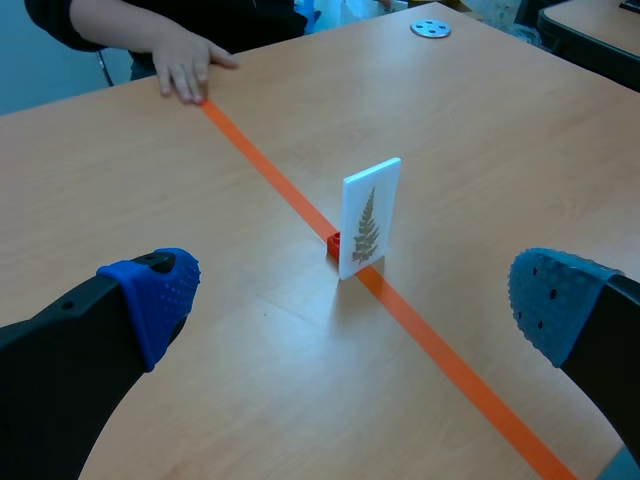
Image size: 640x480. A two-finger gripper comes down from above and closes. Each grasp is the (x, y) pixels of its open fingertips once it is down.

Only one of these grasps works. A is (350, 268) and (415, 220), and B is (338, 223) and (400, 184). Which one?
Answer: B

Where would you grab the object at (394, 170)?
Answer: [[332, 222], [403, 184]]

